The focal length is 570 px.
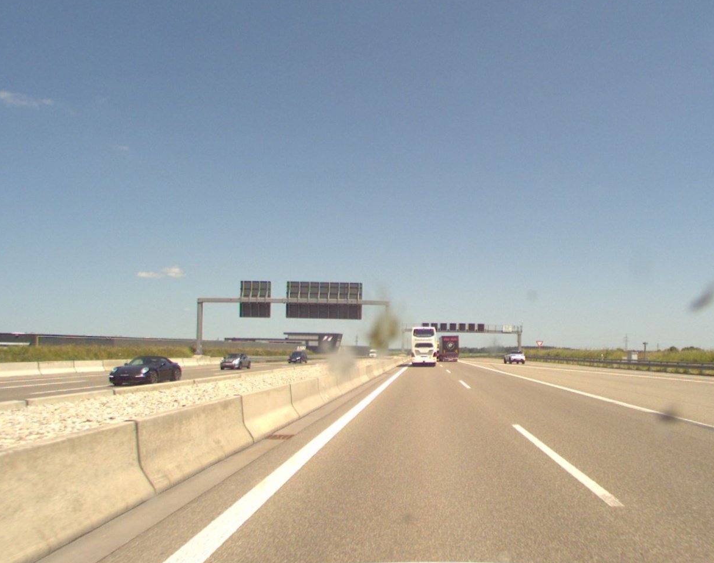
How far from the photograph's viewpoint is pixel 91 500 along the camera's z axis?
5.20 metres

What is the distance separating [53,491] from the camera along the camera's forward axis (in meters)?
4.80

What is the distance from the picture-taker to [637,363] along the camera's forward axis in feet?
156

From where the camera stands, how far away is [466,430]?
10.8m

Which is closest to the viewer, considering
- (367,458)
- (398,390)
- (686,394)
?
(367,458)

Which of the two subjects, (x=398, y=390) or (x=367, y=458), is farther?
(x=398, y=390)

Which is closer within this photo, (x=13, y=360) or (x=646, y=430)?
(x=646, y=430)

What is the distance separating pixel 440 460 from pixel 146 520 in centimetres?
403

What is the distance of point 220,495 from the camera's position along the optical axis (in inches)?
237

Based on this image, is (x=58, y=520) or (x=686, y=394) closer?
(x=58, y=520)

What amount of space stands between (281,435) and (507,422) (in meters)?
4.88

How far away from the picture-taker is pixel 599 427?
10.7 m

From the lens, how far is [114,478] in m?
5.68

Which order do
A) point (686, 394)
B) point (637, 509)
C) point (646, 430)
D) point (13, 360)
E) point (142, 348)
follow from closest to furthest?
point (637, 509) < point (646, 430) < point (686, 394) < point (13, 360) < point (142, 348)

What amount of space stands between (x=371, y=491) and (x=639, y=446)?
5.00 meters

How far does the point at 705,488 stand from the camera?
5.74 metres

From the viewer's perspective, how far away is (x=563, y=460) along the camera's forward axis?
7484 millimetres

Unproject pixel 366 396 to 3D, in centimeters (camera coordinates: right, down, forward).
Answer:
(38, 403, 1976)

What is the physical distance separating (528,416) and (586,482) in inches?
276

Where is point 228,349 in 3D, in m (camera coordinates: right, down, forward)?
(-17.26, 9.52, 79.59)

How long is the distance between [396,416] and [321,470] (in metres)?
6.41

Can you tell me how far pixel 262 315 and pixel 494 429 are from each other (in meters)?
58.4

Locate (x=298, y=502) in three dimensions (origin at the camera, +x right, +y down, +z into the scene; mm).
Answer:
(-582, 2245, 5701)
